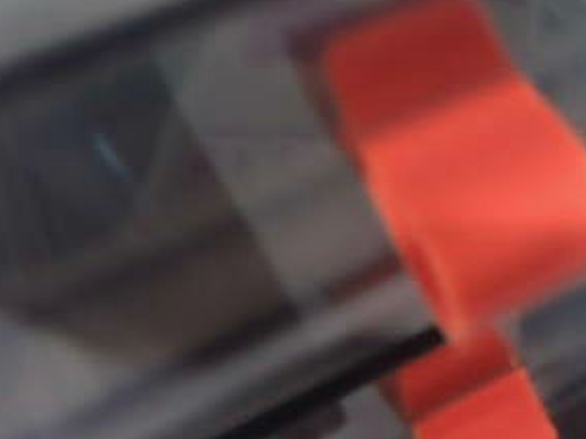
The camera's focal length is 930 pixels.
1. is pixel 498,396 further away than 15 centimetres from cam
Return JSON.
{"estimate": false}
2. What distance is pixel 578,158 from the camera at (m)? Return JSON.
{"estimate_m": 0.07}
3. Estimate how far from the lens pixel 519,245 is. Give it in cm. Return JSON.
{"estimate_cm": 7}
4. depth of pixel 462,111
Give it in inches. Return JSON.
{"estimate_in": 3}
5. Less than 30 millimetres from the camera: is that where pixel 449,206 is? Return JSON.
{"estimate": false}
